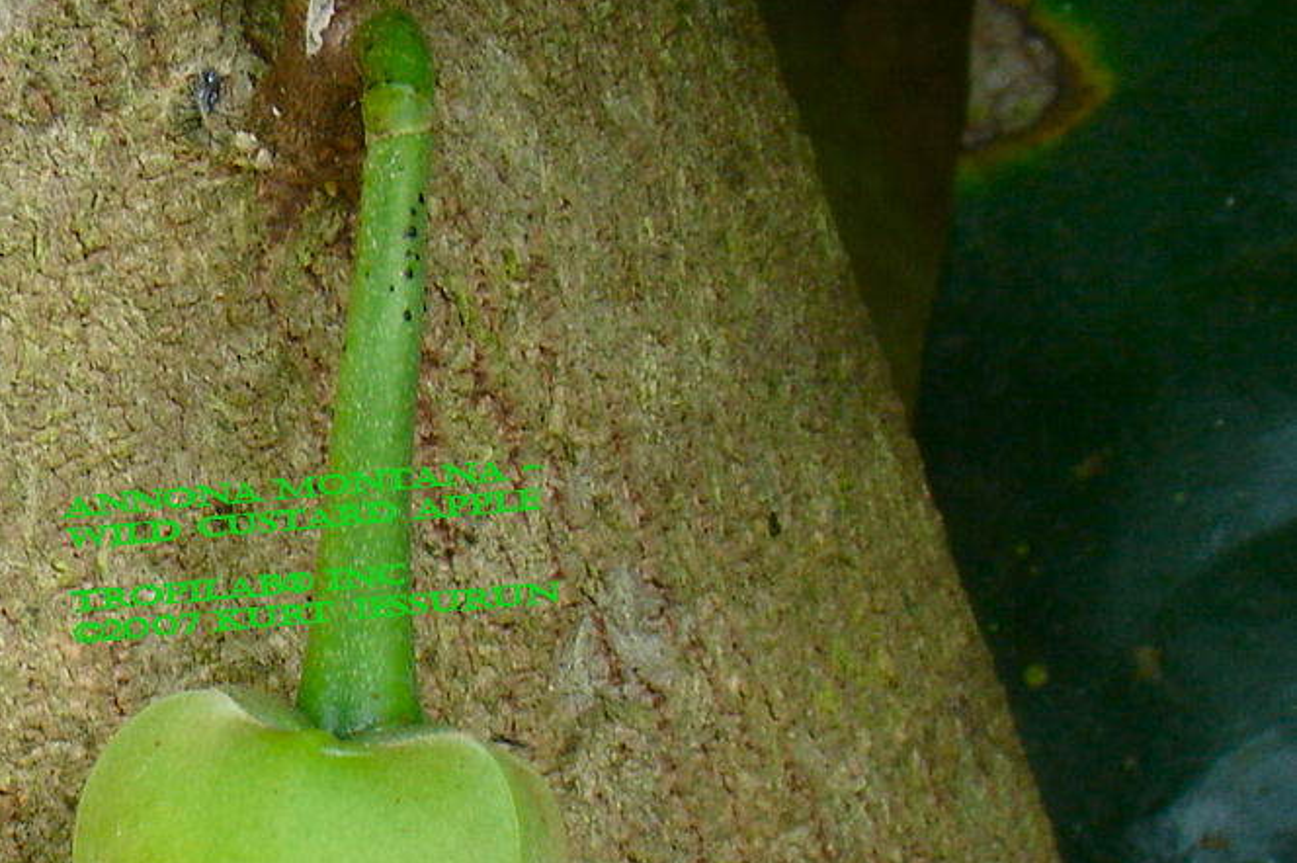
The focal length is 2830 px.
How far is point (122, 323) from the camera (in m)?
0.196
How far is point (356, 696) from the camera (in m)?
0.186
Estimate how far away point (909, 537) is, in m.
0.228
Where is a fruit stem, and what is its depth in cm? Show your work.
Location: (376, 410)
Edges: (356, 729), (401, 18)
Apparent size = √((401 - 356)² + (729 - 18)²) = 712 px
Physical size ≈ 4.6 cm
Distance from the camera = focal length · physical size / apparent size = 2830 · 4.6 / 712 = 18.3 cm
